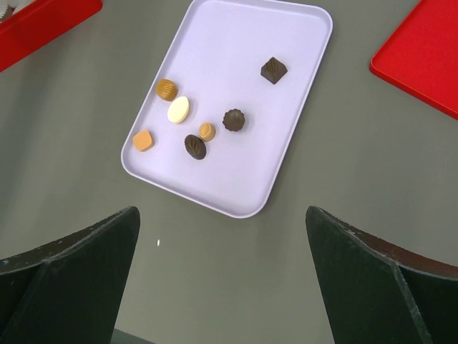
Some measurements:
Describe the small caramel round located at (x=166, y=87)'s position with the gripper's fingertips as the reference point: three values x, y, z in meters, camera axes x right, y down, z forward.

-0.086, -0.145, 0.253

